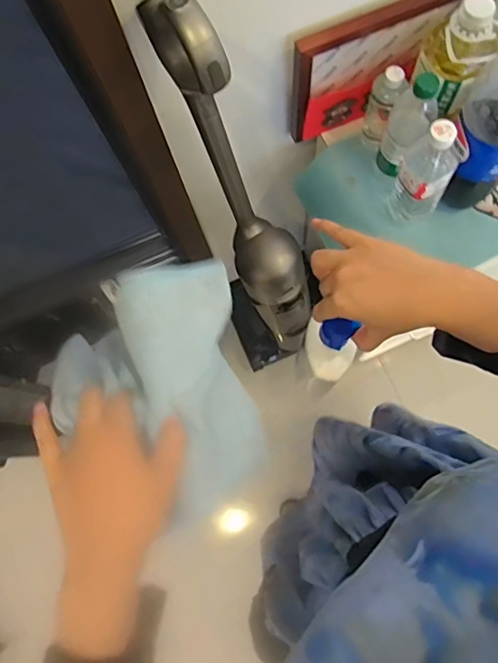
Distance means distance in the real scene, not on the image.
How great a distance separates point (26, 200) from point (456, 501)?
4.862ft

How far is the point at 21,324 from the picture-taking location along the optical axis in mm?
1505

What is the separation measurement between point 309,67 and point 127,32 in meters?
0.257

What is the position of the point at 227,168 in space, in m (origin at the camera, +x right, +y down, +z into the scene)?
(-0.031, -0.232, 0.707)

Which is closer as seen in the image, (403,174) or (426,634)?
(426,634)

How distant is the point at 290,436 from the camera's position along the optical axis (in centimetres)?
149.6

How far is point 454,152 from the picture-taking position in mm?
672

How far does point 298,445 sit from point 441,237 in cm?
84.2

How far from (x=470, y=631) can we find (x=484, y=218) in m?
0.697

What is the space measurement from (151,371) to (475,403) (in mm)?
1083

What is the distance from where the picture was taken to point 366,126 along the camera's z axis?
813mm

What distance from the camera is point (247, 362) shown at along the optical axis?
4.848ft

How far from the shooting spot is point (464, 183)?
0.745 metres

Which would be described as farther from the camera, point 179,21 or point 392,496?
point 392,496

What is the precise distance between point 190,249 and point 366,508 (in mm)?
806

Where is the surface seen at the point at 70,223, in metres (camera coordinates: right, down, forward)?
(-0.521, -0.324, 1.502)

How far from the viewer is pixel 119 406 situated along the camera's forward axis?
38.8 cm

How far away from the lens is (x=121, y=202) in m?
1.483

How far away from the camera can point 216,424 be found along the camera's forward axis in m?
0.416

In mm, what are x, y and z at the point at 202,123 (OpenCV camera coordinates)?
(-56, -256, 607)

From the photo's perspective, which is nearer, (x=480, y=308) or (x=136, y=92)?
(x=480, y=308)

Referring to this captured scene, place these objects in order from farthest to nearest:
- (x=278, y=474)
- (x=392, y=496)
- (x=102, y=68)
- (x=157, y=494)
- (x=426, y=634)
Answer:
(x=278, y=474) > (x=102, y=68) > (x=392, y=496) > (x=157, y=494) > (x=426, y=634)

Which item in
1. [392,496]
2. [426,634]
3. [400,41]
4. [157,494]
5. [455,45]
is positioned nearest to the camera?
[426,634]
